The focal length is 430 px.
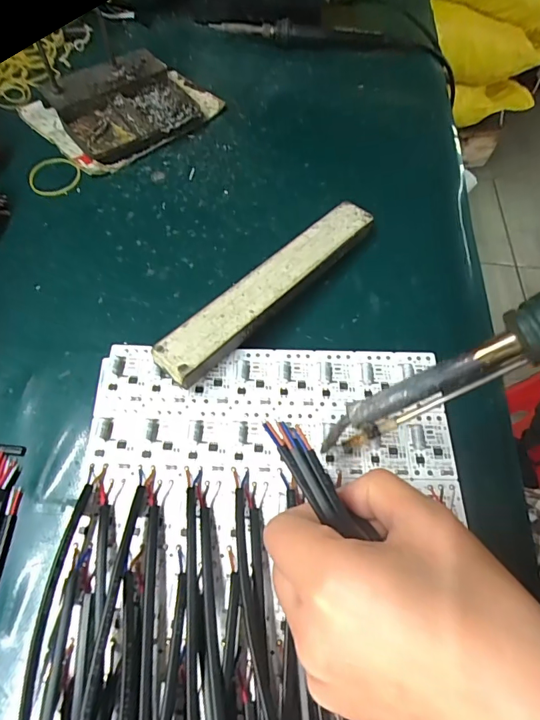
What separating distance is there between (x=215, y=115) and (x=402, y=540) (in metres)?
0.40

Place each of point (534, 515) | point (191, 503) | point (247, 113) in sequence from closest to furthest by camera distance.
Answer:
point (191, 503) → point (534, 515) → point (247, 113)

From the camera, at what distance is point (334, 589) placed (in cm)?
14.1

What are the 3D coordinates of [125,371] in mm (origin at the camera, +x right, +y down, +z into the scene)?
(-88, 7, 264)

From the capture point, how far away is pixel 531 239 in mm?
1358

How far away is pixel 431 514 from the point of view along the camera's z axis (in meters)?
0.17

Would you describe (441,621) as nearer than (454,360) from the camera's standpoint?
Yes

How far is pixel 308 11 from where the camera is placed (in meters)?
0.45

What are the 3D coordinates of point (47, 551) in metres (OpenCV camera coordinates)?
(-0.118, 0.102, 0.229)

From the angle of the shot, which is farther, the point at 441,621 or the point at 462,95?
the point at 462,95

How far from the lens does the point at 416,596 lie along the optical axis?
0.461 ft

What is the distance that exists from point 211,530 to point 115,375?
108 mm

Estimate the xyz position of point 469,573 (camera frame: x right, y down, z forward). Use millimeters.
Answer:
(69, 74, 149)

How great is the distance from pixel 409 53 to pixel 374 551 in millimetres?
520

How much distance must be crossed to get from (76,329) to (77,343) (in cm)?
1.3

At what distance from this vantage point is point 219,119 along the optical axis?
0.40m

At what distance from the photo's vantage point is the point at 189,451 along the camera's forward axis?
0.24 meters

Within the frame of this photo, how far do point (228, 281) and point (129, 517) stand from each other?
0.18 metres

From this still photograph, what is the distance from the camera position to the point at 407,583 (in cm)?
14.4

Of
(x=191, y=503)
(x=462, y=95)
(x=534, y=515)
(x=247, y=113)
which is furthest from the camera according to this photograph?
(x=462, y=95)

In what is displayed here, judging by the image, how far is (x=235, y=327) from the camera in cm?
26.0

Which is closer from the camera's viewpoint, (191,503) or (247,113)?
(191,503)

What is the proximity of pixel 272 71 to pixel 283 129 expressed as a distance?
101mm
